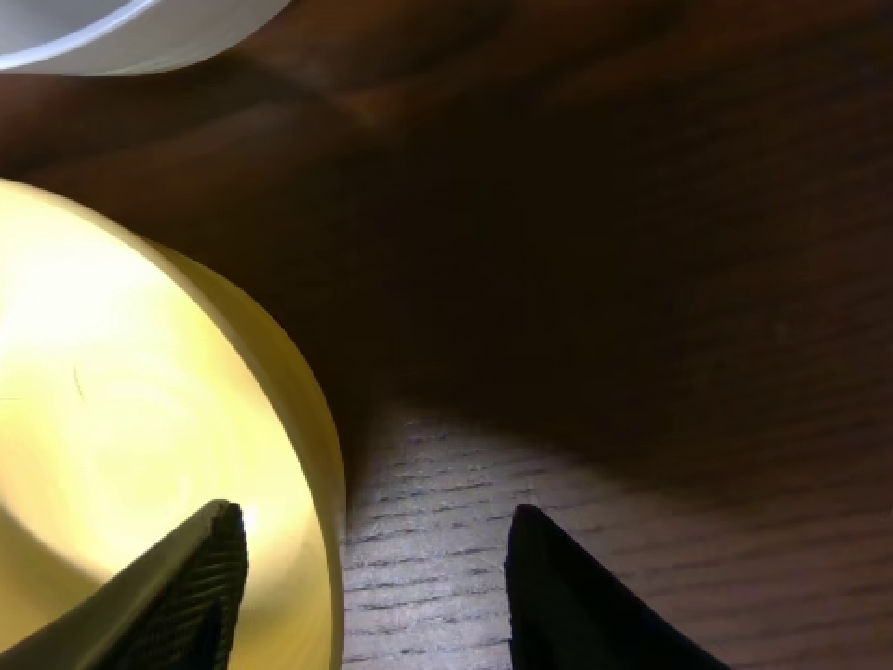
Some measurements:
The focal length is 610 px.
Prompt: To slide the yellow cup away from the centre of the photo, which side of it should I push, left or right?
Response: right

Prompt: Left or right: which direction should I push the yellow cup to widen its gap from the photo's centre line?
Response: left

